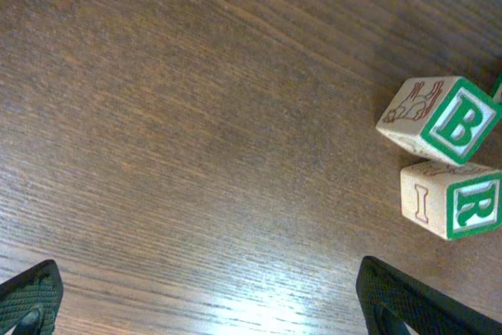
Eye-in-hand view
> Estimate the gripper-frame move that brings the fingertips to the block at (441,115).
Right by 10.0 cm, up by 3.6 cm, forward by 5.6 cm
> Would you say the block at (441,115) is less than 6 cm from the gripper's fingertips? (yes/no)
No
